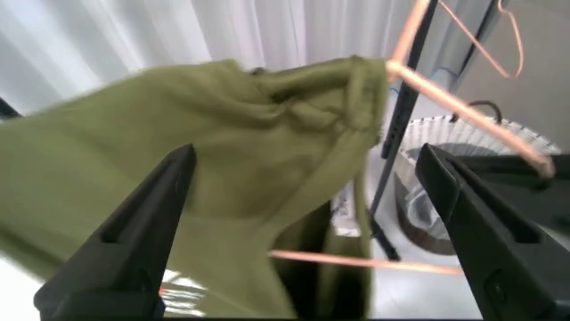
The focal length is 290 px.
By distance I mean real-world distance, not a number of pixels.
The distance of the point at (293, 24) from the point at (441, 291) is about 1129 mm.
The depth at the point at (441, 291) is 1046 mm.
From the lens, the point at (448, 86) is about 1641 mm away.
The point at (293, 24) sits 1085 mm from the camera.
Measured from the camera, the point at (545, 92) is 1205 mm away.
